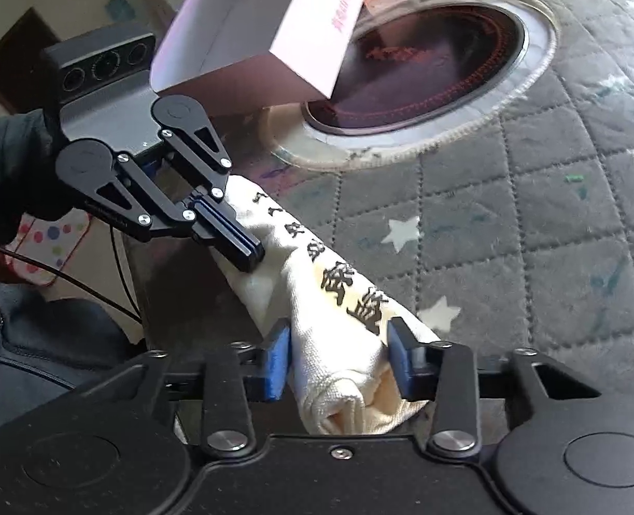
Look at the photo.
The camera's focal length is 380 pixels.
Q1. I'm wondering how far the white box at (258, 9) is from the quilted cover at (575, 226). [inches]
A1. 21.7 in

Q2. Tell me the distance between the round dark plate at (424, 60) and pixel (379, 181). [inches]
A2. 6.4 in

Q3. does the round dark plate at (424, 60) sit closer to the lens than the shopping bag at (321, 262) does
Answer yes or no.
A3. no

Q4. how about pixel (354, 53), is it farther than 30 in from the camera
Answer yes or no.
A4. no

